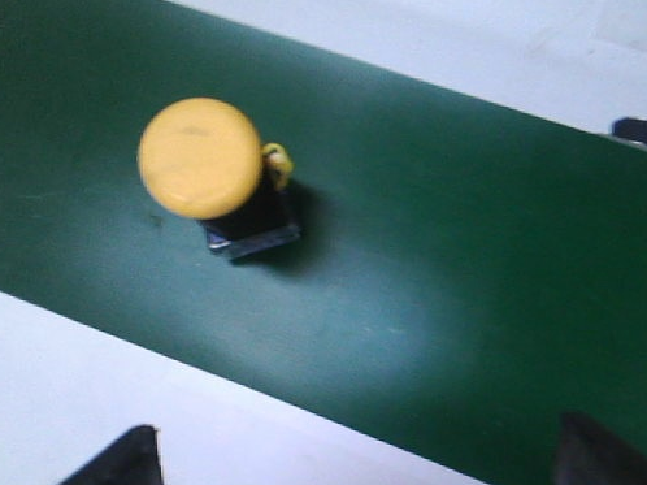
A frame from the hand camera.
Q: The yellow button: how wide?
A. 7cm
B. 4cm
A: B
Q: So how far away from us is the yellow button in this picture?
A. 11cm
B. 19cm
C. 32cm
A: B
